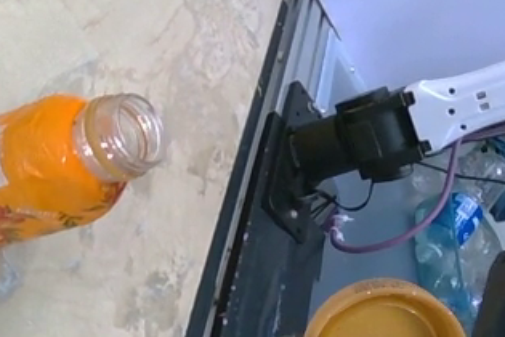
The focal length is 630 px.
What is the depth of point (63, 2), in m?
0.422
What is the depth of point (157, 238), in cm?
45.9
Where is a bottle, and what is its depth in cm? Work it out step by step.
Pixel: (37, 170)
Endpoints: (24, 107), (68, 226)
Size in the image = √((68 - 24)² + (226 - 107)²) = 127 px
True size ≈ 6.2 cm
Distance from the camera = focal length · true size / size in the image = 630 · 6.2 / 127 = 30.8 cm
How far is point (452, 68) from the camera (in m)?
0.909
